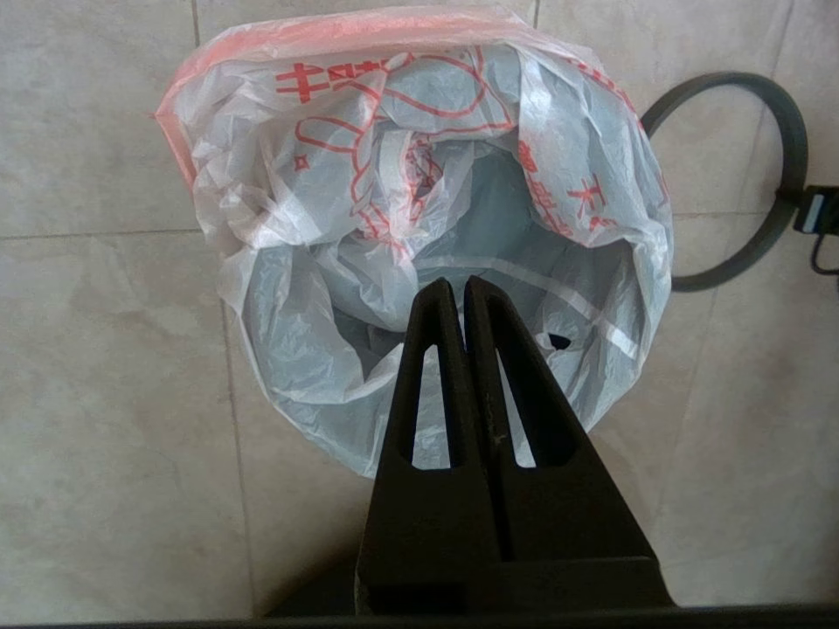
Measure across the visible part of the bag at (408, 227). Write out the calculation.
Real span ≈ 23.6 cm
Edge pixels: (221, 269), (660, 173)
Apparent span = √((660 - 221)² + (269 - 173)²) = 449 px
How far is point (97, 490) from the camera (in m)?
0.60
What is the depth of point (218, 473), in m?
0.63
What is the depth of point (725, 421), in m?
0.83
